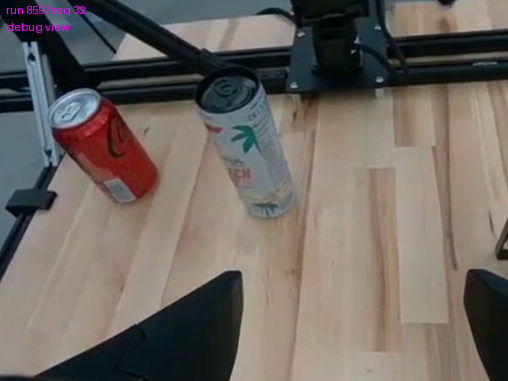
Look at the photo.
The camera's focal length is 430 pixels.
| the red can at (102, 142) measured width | 6.3 centimeters |
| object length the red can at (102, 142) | 13.1 centimeters |
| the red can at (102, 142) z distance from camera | 43.5 centimeters |
